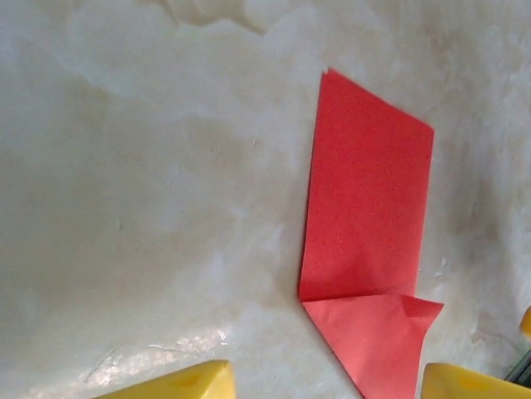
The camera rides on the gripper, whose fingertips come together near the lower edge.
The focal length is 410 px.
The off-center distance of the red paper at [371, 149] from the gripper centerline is 0.9 in right.
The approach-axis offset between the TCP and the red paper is 5.4 in.
